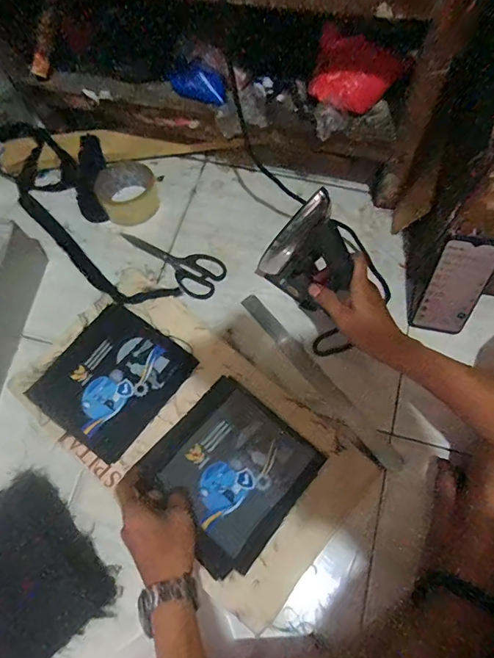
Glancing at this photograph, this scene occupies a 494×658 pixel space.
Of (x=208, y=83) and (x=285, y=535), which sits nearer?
(x=285, y=535)

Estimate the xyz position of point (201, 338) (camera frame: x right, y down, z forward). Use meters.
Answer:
(-0.064, 0.013, 0.606)

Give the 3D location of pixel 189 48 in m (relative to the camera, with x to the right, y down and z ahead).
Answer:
(-0.076, -0.374, 0.573)

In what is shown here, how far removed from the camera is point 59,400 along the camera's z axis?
58.3 cm

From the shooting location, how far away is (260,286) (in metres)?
0.661

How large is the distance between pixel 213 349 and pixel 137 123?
0.408 metres

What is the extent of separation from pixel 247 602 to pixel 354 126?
61.8 centimetres

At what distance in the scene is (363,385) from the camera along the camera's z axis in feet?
1.945

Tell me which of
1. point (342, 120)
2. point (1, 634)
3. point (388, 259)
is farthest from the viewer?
point (388, 259)

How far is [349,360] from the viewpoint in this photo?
60.6 cm

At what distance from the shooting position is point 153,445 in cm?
54.9

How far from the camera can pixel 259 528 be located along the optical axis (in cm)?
51.3

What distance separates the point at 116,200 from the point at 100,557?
0.529 m

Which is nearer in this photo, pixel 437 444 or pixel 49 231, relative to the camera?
pixel 437 444

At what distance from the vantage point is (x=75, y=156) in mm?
737

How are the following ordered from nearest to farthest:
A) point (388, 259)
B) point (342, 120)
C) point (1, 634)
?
point (1, 634) → point (342, 120) → point (388, 259)

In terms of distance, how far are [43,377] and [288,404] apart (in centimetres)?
34.6

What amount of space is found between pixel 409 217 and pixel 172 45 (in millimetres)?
421

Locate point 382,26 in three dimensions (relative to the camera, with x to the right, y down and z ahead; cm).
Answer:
(14.7, -32.7, 46.3)

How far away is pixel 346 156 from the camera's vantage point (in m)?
0.633

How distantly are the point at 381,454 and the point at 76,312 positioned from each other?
48.4cm

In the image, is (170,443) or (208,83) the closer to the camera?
(170,443)

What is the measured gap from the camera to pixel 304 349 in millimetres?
615
